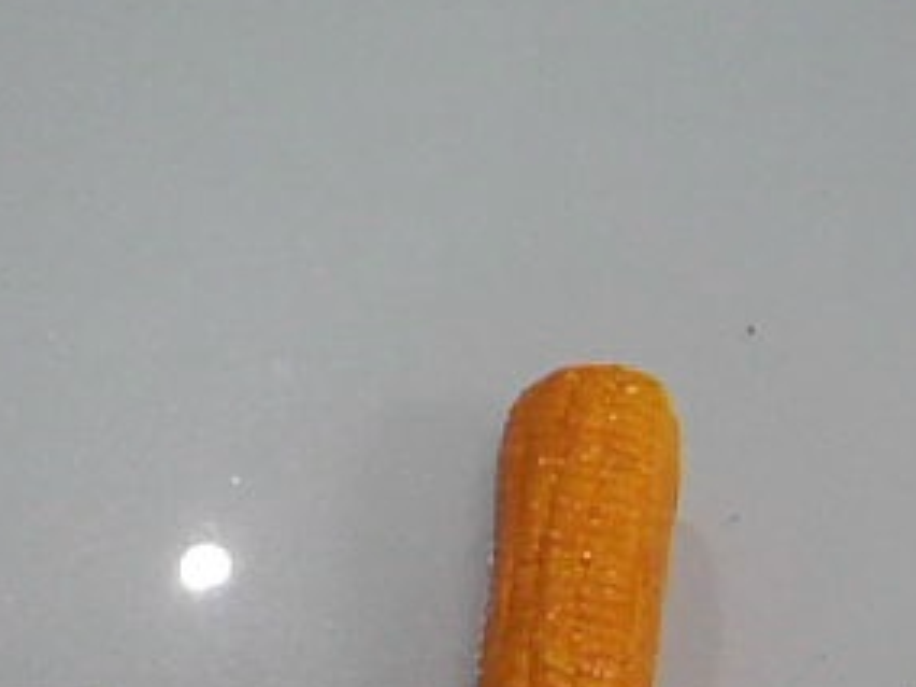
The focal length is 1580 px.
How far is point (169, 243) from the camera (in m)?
0.473
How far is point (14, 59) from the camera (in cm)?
52.7
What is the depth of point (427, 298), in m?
0.457
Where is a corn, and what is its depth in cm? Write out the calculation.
Pixel: (591, 446)
Endpoints: (485, 638), (655, 655)
Size in the image = sqrt((655 - 485)**2 + (655 - 638)**2) = 171 px
True size ~ 3.7 cm
Distance = focal length * true size / size in the image = 1580 * 3.7 / 171 = 34.2 cm
